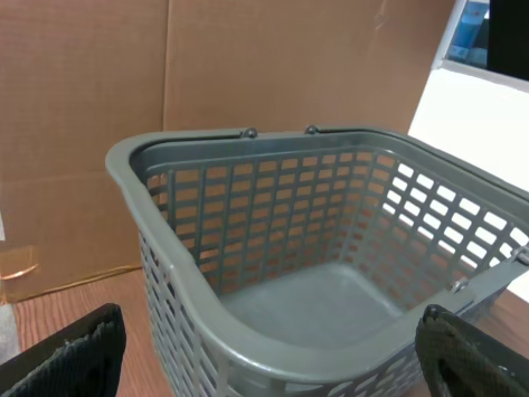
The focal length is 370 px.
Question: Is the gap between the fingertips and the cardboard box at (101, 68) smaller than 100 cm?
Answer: Yes.

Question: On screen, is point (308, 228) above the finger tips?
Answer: Yes.

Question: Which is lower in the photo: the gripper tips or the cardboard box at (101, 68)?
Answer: The gripper tips.

